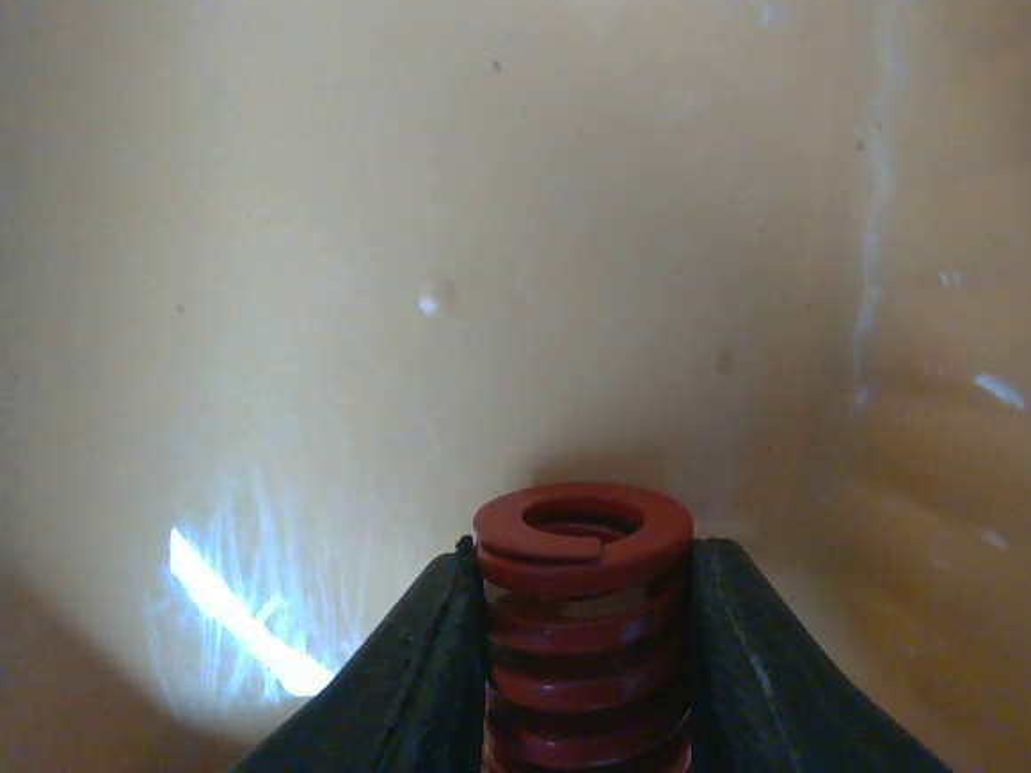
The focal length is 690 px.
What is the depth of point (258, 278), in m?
0.10
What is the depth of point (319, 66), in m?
0.10
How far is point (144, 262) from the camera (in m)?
0.10
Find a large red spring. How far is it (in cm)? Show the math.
Location: (582, 560)
Edges: (491, 628), (681, 628)
Span in the image = 681 - 491 = 190 px
Real span: about 2.3 cm
Distance = focal length * real span / span in the image = 690 * 2.3 / 190 = 8.4 cm
